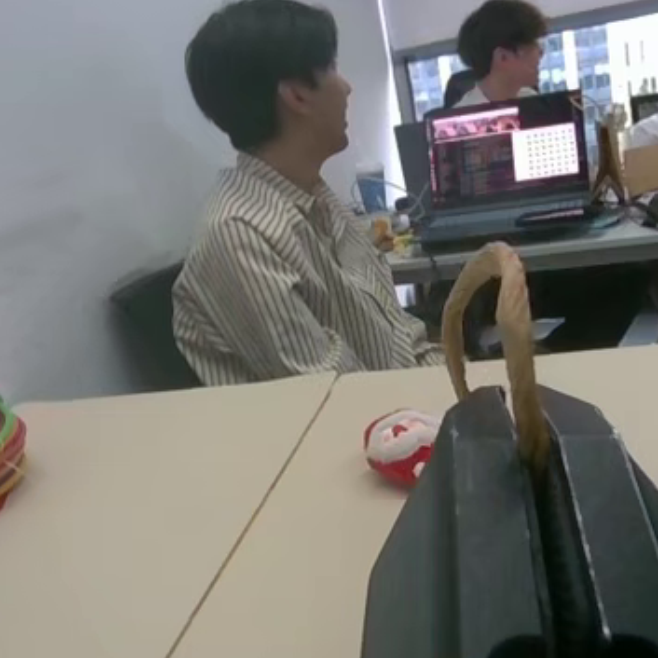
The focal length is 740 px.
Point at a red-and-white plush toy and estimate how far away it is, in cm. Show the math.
Position in the image: (399, 442)
Edges: (382, 474), (414, 410)
Apparent size = sqrt((414 - 382)^2 + (474 - 410)^2) = 72 px
True size: about 5.6 cm
Depth = focal length * true size / apparent size = 740 * 5.6 / 72 = 57.6 cm
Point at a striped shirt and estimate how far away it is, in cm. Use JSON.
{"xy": [284, 289], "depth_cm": 91.6}
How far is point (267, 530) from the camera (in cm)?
52.7
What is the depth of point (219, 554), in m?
0.51
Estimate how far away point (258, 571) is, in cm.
48.1
